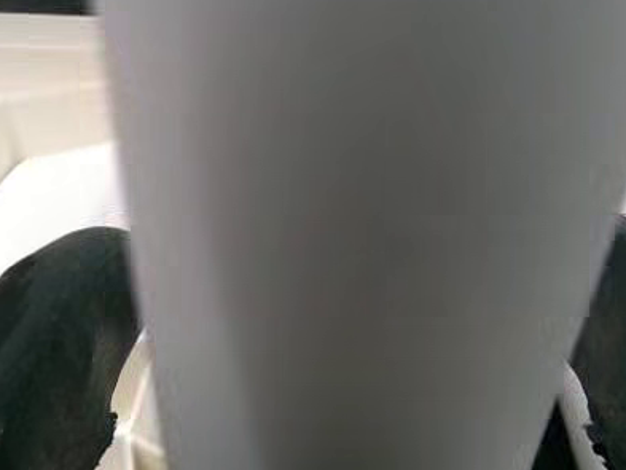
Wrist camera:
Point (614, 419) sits 7.7 centimetres from the camera.
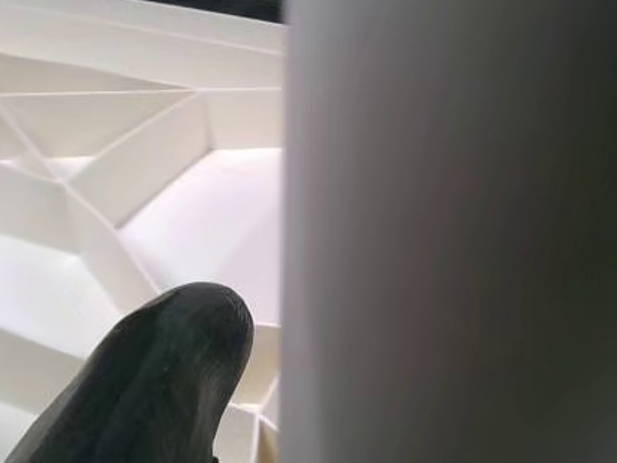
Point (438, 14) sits 9.3 centimetres from the camera.
